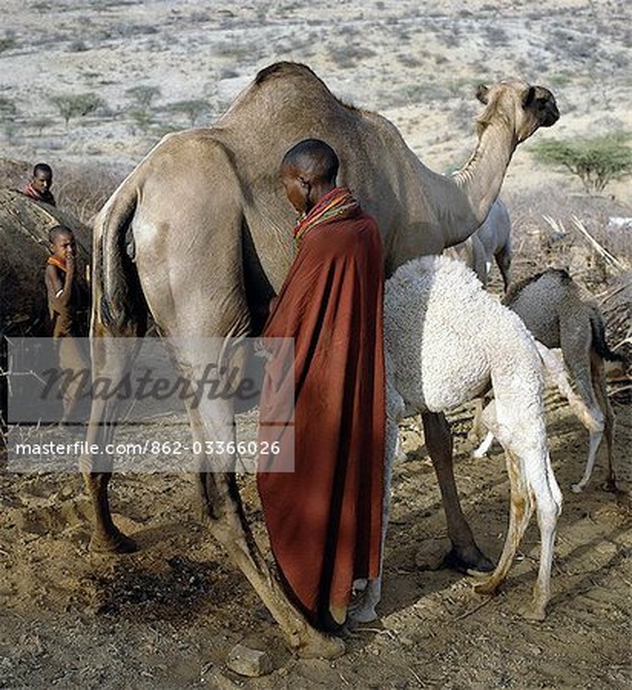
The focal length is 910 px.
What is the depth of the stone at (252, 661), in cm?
368.0
